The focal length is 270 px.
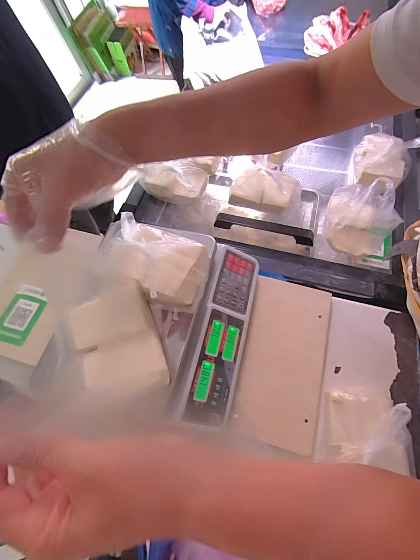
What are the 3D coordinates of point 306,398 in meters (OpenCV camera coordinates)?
(0.181, 0.213, 0.512)

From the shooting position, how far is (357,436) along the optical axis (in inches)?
18.15

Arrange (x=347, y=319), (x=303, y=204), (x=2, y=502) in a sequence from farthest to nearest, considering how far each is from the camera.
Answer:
(x=303, y=204)
(x=347, y=319)
(x=2, y=502)

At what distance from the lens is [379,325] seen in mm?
555

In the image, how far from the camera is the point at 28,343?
0.621 metres

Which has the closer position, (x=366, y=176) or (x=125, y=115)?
(x=125, y=115)

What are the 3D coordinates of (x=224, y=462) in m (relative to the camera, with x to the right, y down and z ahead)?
(0.014, 0.143, 0.236)

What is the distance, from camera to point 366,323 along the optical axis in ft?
1.840

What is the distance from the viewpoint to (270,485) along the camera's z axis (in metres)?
0.228

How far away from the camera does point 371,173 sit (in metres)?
0.699

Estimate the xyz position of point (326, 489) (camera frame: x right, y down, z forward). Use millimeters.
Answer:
(101, 174, 241)

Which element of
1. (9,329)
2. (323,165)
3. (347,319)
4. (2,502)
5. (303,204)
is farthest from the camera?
(323,165)

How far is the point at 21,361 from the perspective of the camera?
1.995ft

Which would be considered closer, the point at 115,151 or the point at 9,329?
the point at 115,151

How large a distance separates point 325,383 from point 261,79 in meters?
0.516

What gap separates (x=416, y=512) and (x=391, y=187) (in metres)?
0.603

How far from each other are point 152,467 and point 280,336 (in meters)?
0.385

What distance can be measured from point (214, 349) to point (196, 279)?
0.131 metres

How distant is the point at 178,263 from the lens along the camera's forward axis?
0.461 meters

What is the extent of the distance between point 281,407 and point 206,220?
2.050 feet

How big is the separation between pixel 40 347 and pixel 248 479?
526 mm

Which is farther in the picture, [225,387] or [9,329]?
[9,329]

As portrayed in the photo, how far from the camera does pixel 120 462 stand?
214 millimetres
